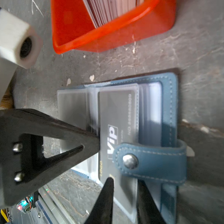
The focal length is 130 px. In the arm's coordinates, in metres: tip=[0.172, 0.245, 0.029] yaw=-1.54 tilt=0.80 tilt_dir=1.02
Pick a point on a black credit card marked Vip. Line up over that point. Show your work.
Black credit card marked Vip: pixel (118, 108)
Where the gripper would land: (126, 182)
Offset right in the image ≈ -0.008 m
Offset up in the image ≈ 0.052 m
Image right, in the arm's axes = (cos(yaw), sin(yaw)) = (cos(-1.54), sin(-1.54)) = (0.031, -1.000)
Image up, in the arm's axes = (-sin(yaw), cos(yaw)) = (1.000, 0.031)
Move = offset right × image right + offset up × image up = -0.008 × (0.031, -1.000) + 0.052 × (1.000, 0.031) = (0.052, 0.010) m
Target = tip + move = (0.172, 0.245) + (0.052, 0.010) = (0.224, 0.255) m
Distance to move = √(0.052² + 0.010²) = 0.053 m
Already lined up (within 0.02 m)? 0.053 ≥ 0.02, so no
